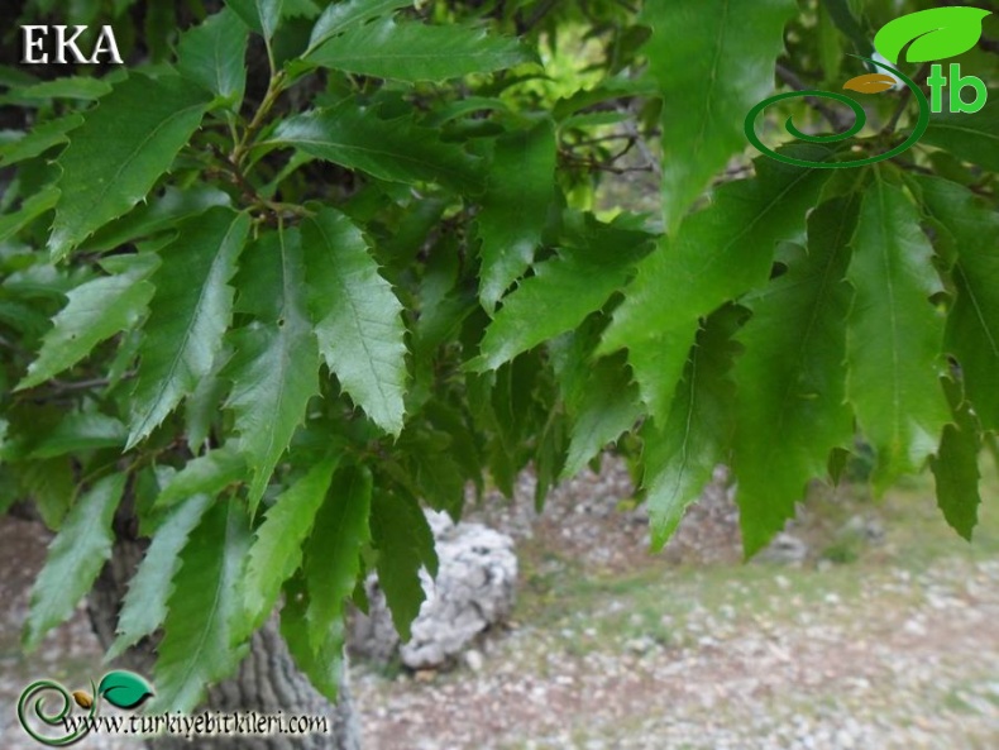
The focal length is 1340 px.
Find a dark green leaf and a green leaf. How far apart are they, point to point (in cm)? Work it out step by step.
Dark green leaf: pixel (122, 153), depth: about 41.4 cm
Green leaf: pixel (793, 377), depth: about 37.9 cm
Gap across the image: about 21.1 cm
Depth gap = 41.4 - 37.9 = 3.5 cm
Total distance = sqrt(gap across the image^2 + depth gap^2) = sqrt(21.1^2 + 3.5^2) = 21.4 cm
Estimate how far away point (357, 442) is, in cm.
51.7
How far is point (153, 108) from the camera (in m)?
0.426
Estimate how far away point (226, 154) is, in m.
0.497
